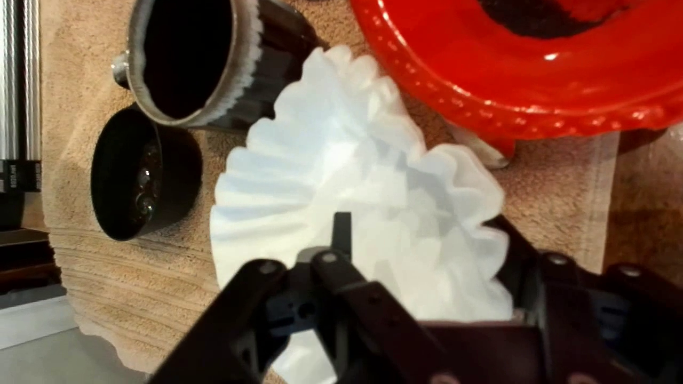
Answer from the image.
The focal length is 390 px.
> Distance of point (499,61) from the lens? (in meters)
It's 0.148 m away.
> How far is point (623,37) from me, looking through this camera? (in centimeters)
Around 13.6 cm.
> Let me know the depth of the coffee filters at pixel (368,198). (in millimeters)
Roughly 192 mm from the viewpoint.
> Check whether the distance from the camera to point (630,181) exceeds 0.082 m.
Yes
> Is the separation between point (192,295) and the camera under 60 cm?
Yes
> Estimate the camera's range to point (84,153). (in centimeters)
Around 35.9 cm.
